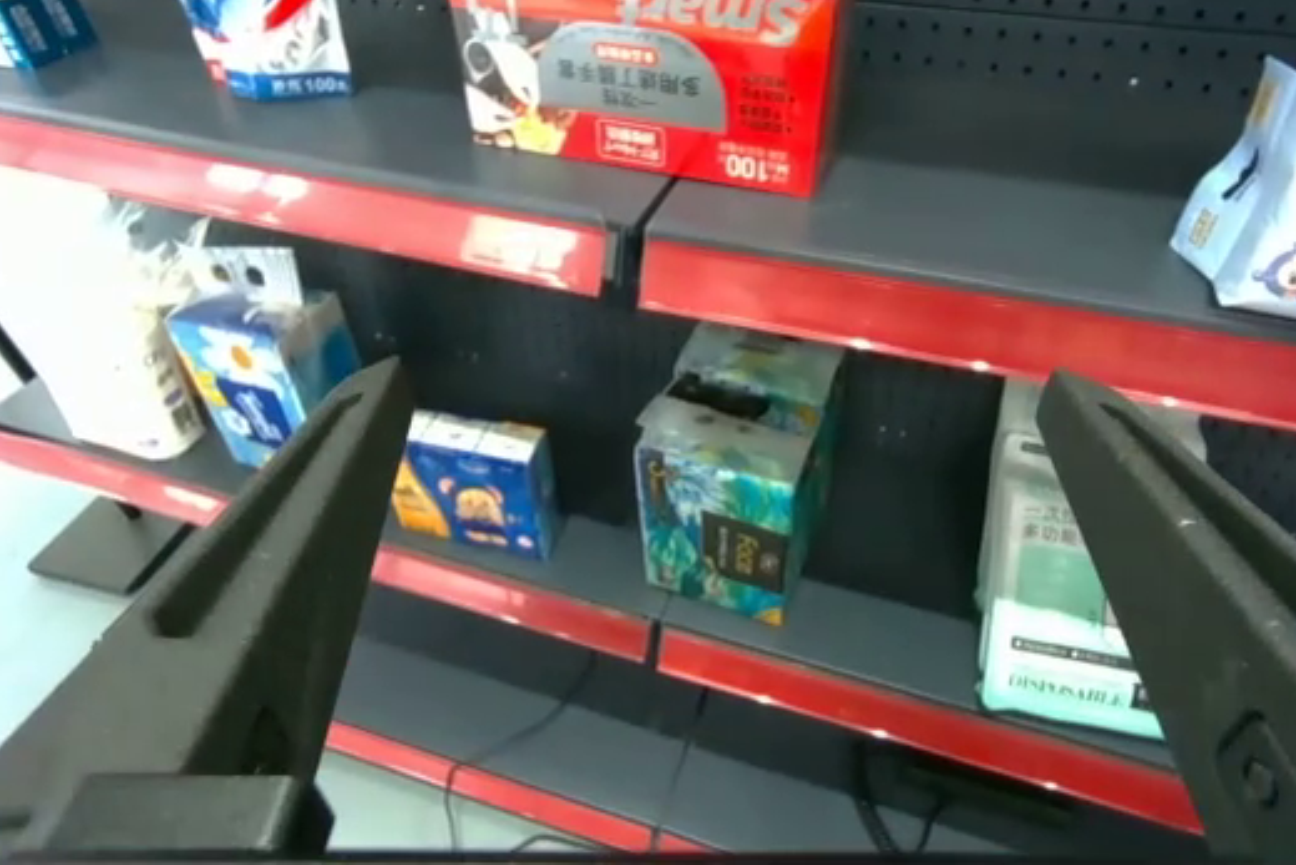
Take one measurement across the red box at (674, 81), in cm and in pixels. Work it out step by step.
Physical size: about 23.0 cm
Endpoints: (467, 81), (836, 81)
Apparent size = 836 - 467 = 369 px
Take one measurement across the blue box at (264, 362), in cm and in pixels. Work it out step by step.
Physical size: about 14.6 cm
Endpoints: (203, 395), (342, 322)
Apparent size = sqrt((342 - 203)^2 + (395 - 322)^2) = 157 px
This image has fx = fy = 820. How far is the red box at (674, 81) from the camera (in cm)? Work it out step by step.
Depth = focal length * physical size / apparent size = 820 * 23.0 / 369 = 51.1 cm
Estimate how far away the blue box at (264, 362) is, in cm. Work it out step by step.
Depth = focal length * physical size / apparent size = 820 * 14.6 / 157 = 76.3 cm
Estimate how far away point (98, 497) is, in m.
1.340
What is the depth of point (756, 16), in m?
0.438
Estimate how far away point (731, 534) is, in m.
0.659
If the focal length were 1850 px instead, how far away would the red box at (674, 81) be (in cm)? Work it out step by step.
Depth = focal length * physical size / apparent size = 1850 * 23.0 / 369 = 115.3 cm
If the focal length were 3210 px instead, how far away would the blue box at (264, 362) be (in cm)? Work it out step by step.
Depth = focal length * physical size / apparent size = 3210 * 14.6 / 157 = 298.5 cm
